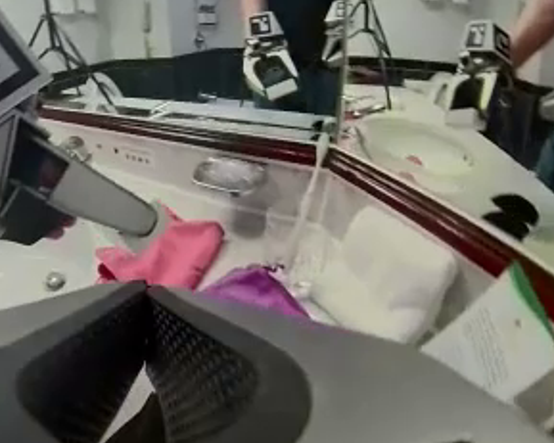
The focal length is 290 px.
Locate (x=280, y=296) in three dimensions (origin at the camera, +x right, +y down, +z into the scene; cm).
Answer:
(0.6, 8.5, 35.8)

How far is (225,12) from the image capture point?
6.588 feet

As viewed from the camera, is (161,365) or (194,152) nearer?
(161,365)

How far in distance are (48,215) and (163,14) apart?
2.040 m

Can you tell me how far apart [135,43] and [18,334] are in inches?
90.25

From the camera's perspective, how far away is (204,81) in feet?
7.531

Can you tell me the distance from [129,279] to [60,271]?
117 millimetres

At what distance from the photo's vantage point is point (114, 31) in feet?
5.300

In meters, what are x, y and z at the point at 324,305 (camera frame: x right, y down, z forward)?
(0.057, 0.096, 0.364)

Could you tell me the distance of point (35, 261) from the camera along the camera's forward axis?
13.38 inches

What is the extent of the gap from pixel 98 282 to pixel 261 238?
0.242 metres

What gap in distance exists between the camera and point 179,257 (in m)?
0.380

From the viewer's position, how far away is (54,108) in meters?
0.508

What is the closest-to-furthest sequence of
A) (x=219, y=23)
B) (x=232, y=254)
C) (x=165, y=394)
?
(x=165, y=394) → (x=232, y=254) → (x=219, y=23)

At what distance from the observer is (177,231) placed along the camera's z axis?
416 mm

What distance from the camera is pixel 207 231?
0.420 metres

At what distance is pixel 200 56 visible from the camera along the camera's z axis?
211.4cm

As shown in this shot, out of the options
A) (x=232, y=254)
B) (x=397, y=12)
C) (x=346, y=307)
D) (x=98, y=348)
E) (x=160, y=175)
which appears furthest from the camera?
(x=397, y=12)

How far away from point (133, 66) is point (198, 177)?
1979 mm

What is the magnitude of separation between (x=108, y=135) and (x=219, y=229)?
32.5cm

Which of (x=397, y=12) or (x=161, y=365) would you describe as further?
(x=397, y=12)

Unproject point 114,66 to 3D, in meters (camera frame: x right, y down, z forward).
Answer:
(-1.210, -1.199, 1.779)

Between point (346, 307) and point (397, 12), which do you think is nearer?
point (346, 307)
